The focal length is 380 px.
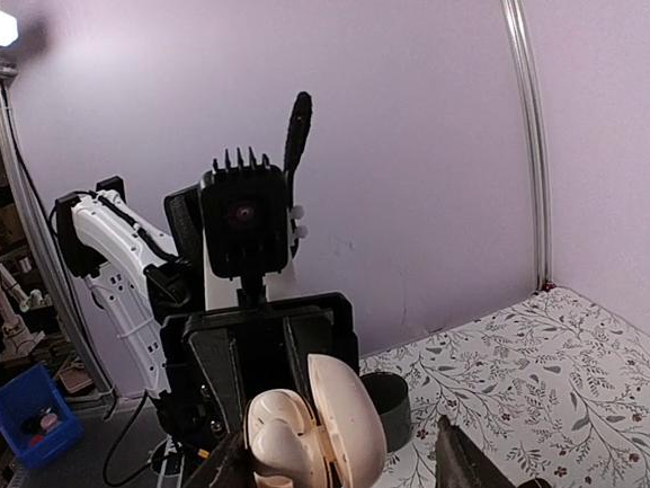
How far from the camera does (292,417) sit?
0.11 metres

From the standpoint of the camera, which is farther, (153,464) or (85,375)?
(85,375)

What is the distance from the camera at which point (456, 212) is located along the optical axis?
29.38 inches

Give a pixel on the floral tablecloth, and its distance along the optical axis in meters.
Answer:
[540, 365], 0.552 meters

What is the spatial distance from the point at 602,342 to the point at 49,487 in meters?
1.03

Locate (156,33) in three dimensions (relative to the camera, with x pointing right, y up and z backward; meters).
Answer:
(-0.299, 0.369, -0.562)

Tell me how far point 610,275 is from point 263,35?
78.4 centimetres

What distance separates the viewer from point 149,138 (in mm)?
613

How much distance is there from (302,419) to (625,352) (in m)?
0.66

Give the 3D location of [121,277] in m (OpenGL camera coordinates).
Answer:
(-0.268, -0.043, -0.456)

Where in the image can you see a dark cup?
(388, 408)

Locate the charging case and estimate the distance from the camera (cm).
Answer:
(335, 427), 9.5 cm

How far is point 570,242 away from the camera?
2.311ft

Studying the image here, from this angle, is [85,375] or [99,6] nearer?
[99,6]

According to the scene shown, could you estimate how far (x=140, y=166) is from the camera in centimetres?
62.3

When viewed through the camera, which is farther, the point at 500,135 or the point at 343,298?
the point at 500,135

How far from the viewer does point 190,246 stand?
0.816ft

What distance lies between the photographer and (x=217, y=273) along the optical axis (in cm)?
16.6

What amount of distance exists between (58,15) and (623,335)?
1.20 metres

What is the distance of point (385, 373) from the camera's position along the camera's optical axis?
52.0 cm
